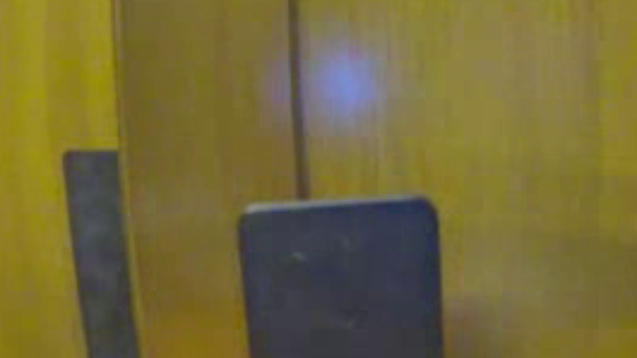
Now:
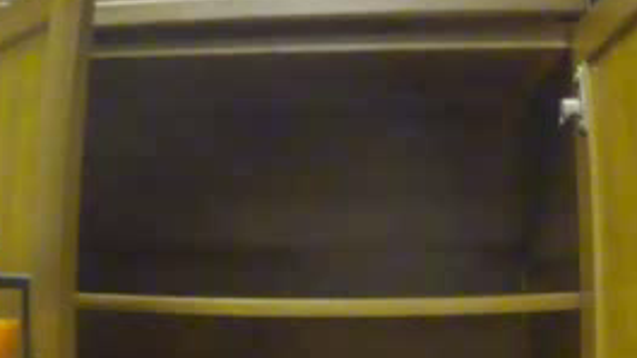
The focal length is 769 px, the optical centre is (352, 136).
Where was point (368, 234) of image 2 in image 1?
hidden
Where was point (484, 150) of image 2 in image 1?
out of view
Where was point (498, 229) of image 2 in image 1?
out of view
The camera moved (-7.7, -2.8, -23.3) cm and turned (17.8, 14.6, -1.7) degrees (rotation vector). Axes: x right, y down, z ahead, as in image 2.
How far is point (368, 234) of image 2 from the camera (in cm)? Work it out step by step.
Match in image 1: hidden, so can't triangulate
Depth by eye ≈ 86.6 cm
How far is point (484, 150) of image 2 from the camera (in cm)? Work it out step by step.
Match in image 1: out of view, so can't triangulate
Depth by eye ≈ 87.1 cm
